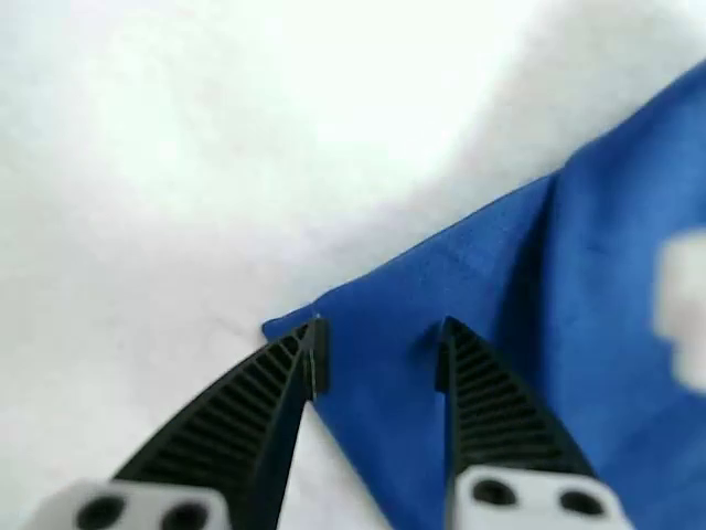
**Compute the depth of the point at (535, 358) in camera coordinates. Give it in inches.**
It's roughly 5.6 inches from the lens.

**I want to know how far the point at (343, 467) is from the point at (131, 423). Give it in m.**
Straight line: 0.068 metres.

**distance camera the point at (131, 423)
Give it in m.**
Close to 0.157 metres.

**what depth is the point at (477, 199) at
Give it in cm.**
Roughly 13.1 centimetres.

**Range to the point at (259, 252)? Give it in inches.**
Its depth is about 5.4 inches.

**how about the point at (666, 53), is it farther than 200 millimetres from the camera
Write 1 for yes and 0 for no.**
0

